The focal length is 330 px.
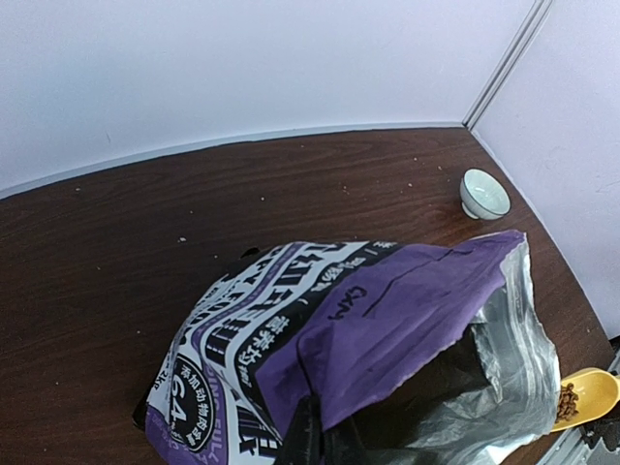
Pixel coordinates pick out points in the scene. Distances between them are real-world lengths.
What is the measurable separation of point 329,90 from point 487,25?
0.402 m

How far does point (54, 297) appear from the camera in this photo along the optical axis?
0.330m

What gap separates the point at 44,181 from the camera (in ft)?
1.357

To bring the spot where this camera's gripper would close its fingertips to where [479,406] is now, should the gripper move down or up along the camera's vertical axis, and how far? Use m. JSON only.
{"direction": "down", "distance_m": 0.034}

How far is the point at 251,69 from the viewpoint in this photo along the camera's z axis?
47.0 cm

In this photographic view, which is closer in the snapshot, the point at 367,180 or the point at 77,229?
the point at 77,229

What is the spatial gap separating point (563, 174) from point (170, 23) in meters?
0.849

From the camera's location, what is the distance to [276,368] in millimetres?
101

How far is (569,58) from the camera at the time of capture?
1.673 ft

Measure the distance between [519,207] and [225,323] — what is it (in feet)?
2.417

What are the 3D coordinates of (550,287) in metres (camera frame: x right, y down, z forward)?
(0.478, 0.093, 0.549)

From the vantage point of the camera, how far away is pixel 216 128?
540 mm

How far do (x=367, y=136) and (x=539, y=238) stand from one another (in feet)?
1.473

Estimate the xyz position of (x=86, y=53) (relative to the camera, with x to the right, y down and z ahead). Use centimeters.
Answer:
(-31.9, -26.0, 31.9)

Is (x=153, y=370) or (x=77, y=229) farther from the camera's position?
(x=77, y=229)

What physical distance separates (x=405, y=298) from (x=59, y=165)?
59.6cm

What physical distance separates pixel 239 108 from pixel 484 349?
1.723ft

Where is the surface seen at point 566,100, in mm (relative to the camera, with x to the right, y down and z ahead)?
(577, -330, 556)

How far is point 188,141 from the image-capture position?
53.4cm

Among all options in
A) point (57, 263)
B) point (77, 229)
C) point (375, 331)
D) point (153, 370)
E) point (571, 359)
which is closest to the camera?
point (375, 331)

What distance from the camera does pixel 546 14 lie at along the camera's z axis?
505 mm

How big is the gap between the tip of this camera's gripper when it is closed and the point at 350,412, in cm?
2.3

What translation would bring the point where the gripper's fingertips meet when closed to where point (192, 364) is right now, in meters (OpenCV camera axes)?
(-0.067, 0.011, 0.061)

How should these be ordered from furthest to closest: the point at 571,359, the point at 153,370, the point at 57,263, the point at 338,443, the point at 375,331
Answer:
the point at 571,359, the point at 57,263, the point at 153,370, the point at 375,331, the point at 338,443

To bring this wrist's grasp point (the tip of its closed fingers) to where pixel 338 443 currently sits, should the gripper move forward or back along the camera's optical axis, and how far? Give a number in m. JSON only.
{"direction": "back", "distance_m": 0.026}

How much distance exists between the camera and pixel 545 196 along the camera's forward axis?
0.678 meters

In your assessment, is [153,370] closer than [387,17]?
Yes
